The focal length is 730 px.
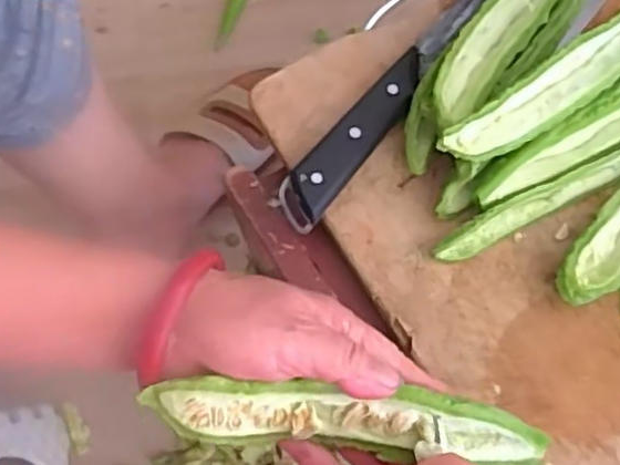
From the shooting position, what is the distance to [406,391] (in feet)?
1.10

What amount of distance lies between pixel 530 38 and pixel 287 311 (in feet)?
0.85

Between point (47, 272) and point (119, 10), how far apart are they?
1.795 feet

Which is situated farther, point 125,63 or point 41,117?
point 125,63

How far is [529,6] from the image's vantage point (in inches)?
18.99

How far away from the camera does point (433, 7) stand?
1.699 feet

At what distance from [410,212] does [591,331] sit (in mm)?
132

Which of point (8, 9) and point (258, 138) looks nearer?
point (8, 9)

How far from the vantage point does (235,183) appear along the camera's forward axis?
48.9cm

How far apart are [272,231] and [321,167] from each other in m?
0.05

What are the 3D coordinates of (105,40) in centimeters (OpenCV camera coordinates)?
(-21.9, -20.6, 79.7)

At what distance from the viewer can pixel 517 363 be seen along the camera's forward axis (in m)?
0.43

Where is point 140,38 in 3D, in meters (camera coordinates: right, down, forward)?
(-0.182, -0.208, 0.794)

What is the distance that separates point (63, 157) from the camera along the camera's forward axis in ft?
1.79

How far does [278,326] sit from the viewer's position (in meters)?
0.32

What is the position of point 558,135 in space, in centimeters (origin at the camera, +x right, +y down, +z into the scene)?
(14.9, -5.8, 43.4)

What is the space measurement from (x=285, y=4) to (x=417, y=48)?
354mm

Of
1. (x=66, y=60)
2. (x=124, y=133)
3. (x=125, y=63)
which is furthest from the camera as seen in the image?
(x=125, y=63)

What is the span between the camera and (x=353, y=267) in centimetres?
46.0

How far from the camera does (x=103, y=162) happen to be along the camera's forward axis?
582mm

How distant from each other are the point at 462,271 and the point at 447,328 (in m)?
0.04

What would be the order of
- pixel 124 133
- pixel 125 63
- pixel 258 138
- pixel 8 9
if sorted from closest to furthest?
pixel 8 9 < pixel 124 133 < pixel 258 138 < pixel 125 63

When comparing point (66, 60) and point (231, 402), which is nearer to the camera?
point (231, 402)
